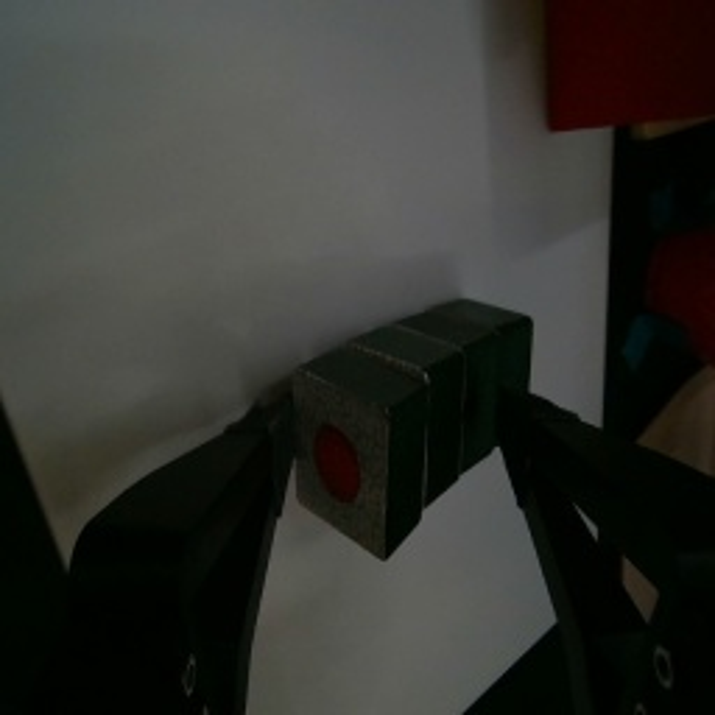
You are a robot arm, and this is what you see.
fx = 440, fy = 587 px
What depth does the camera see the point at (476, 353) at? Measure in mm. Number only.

160

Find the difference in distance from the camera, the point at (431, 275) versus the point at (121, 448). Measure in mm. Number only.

52

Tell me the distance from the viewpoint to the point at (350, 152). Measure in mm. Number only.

165

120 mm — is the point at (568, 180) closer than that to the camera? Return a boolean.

false

